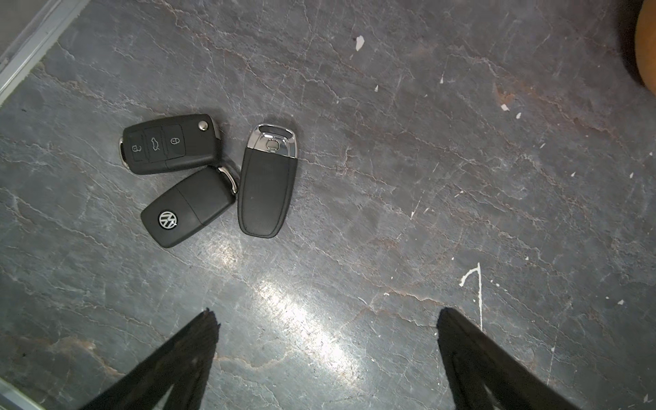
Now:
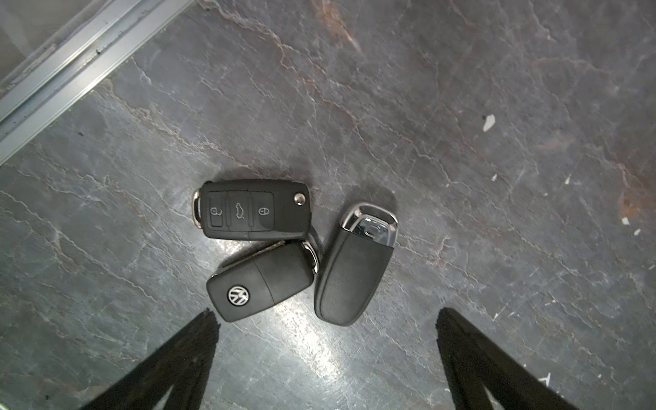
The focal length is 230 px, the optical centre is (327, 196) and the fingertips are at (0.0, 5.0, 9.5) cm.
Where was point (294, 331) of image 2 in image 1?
[232, 256]
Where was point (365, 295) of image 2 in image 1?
[280, 203]
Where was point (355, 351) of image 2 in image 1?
[291, 268]
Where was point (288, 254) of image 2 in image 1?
[205, 177]
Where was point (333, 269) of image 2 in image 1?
[246, 184]
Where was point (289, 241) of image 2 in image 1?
[205, 168]
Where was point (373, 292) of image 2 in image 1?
[288, 202]
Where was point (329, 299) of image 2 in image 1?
[249, 212]
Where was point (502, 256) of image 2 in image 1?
[402, 157]
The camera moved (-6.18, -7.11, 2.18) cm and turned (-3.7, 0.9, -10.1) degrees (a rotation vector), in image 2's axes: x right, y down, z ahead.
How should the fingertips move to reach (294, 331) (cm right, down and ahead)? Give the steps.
In image 1: (232, 256)
Lens distortion: small
Corrected for the turn = (232, 256) rotated by (3.7, -0.9, 10.1) degrees = (221, 223)
Parallax in y = 223 − 331 = -108 px
Pixels from centre = 223 − 196 = 27 px
Depth = (focal length × move down − pixels from centre × move ahead) ÷ parallax = (230 × (-7.11) − 27 × 2.18) ÷ (-108) = (-1635.3 − 58.86) ÷ (-108) = -1694.16 ÷ (-108) = 15.7 cm
Right of the camera ≈ -2.2 cm
Down from the camera ≈ 8.6 cm
Offset = (right, down, depth) − fingertips = (-2.2, 8.6, 15.7) − (0.0, 5.0, 9.5) = (-2.2, 3.6, 6.2) cm
Between the fingers? no
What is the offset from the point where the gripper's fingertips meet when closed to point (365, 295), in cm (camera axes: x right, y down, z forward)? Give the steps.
In image 1: (280, 203)
Lens distortion: small
Corrected for the turn = (280, 203) rotated by (3.7, -0.9, 10.1) degrees = (277, 180)
Parallax in y = 180 − 295 = -115 px
Pixels from centre = 180 − 196 = -16 px
Depth = (focal length × move down − pixels from centre × move ahead) ÷ parallax = (230 × (-7.11) − (-16) × 2.18) ÷ (-115) = (-1635.3 − (-34.88)) ÷ (-115) = -1600.42 ÷ (-115) = 13.9 cm
Right of the camera ≈ 2.3 cm
Down from the camera ≈ 5.6 cm
Offset = (right, down, depth) − fingertips = (2.3, 5.6, 13.9) − (0.0, 5.0, 9.5) = (2.3, 0.6, 4.4) cm
Between the fingers? no
